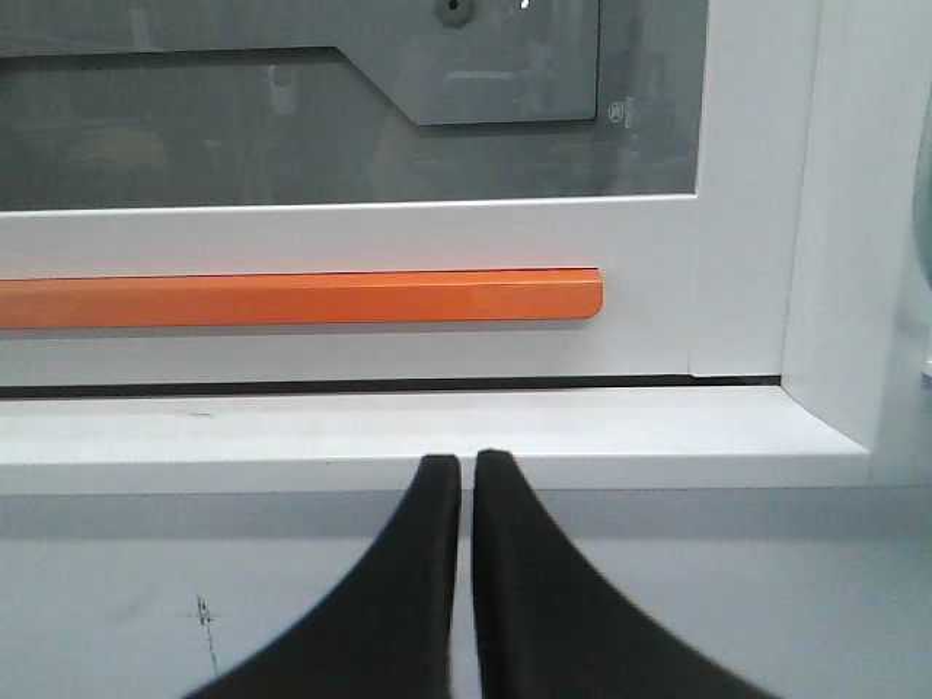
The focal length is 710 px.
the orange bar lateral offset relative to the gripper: 2 centimeters right
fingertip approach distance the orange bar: 27 centimeters
